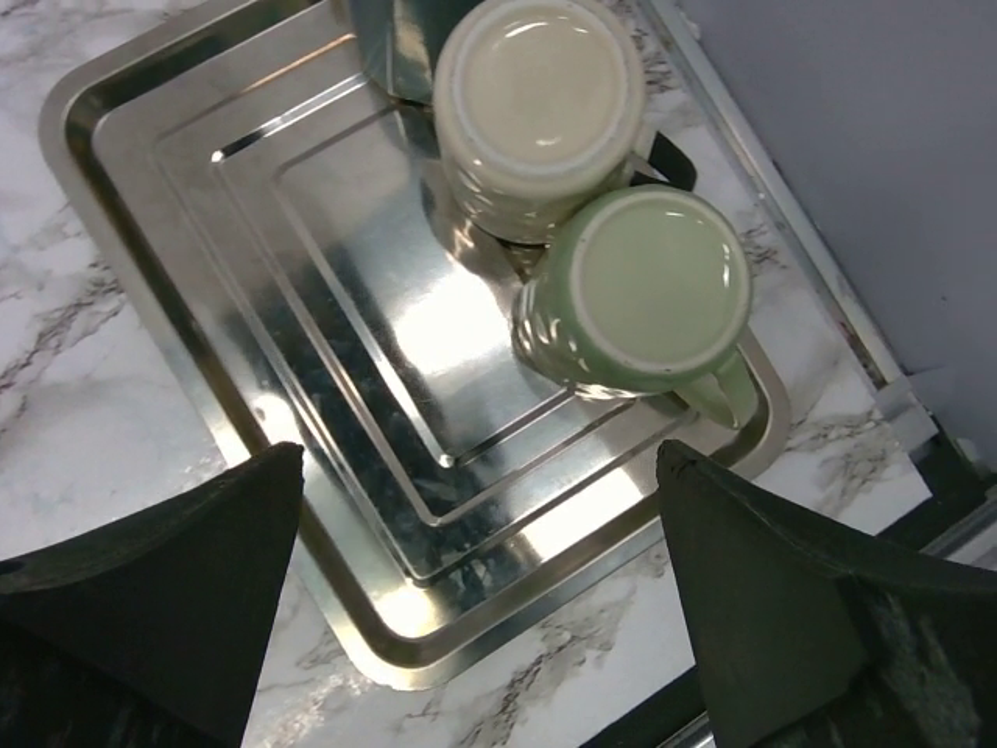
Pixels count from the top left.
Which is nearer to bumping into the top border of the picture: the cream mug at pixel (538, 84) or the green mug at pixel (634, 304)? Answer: The cream mug
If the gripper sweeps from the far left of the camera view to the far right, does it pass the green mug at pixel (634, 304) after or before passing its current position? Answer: After
